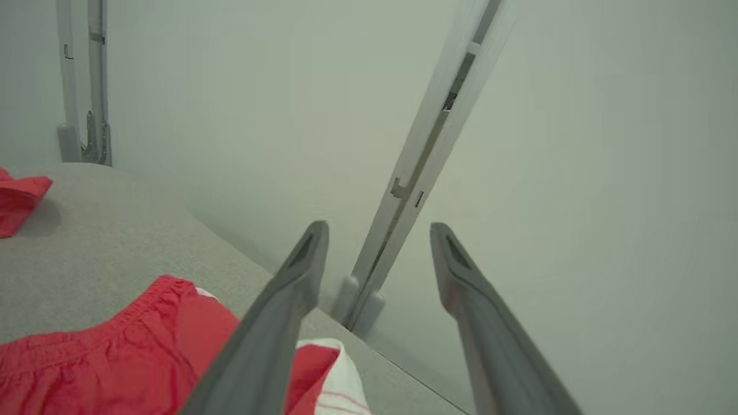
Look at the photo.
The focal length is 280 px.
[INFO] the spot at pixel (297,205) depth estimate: 66.8 centimeters
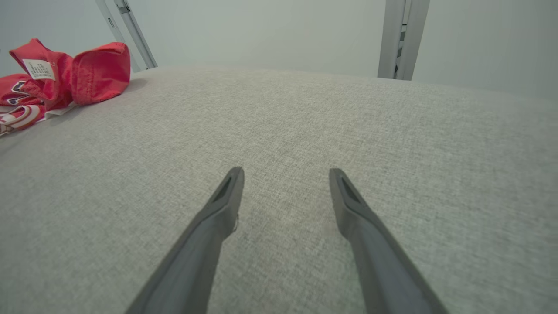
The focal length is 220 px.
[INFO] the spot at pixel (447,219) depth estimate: 9.6 centimeters
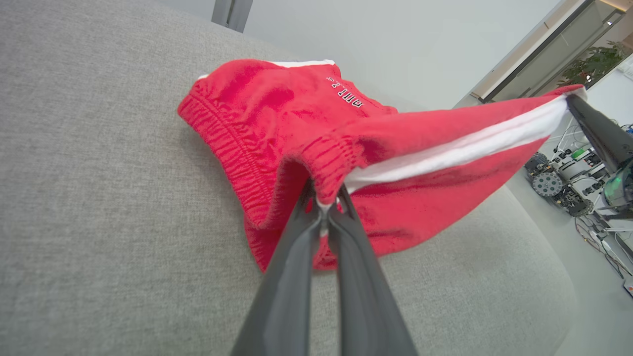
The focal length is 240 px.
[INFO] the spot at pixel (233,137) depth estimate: 14.9 centimeters
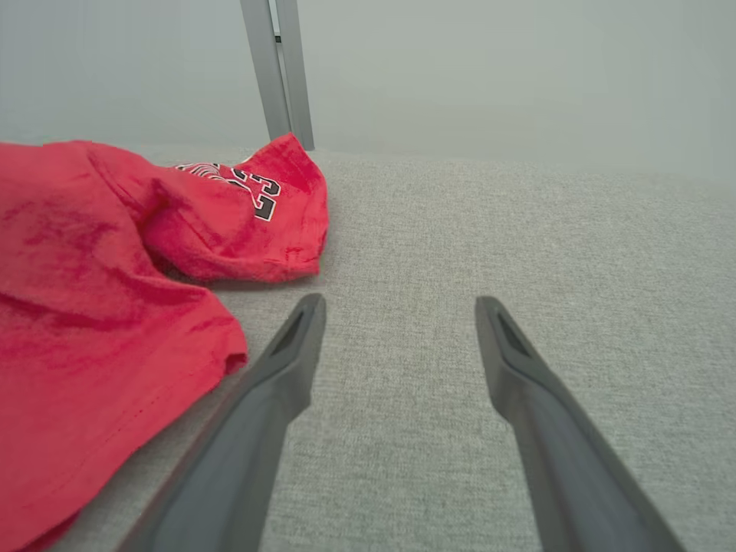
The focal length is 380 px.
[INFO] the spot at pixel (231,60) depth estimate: 58.2 centimeters
